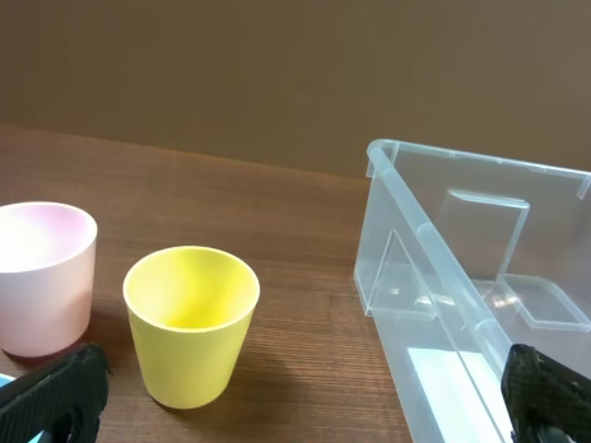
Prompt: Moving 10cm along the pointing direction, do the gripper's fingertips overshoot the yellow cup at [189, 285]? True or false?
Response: False

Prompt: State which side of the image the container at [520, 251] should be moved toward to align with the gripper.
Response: Left

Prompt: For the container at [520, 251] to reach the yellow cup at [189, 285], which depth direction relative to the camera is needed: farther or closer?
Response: Closer

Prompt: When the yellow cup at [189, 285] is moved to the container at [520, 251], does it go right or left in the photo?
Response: Right

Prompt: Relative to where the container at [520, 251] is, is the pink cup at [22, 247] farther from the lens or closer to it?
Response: Closer

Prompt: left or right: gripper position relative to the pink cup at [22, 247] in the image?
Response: Right

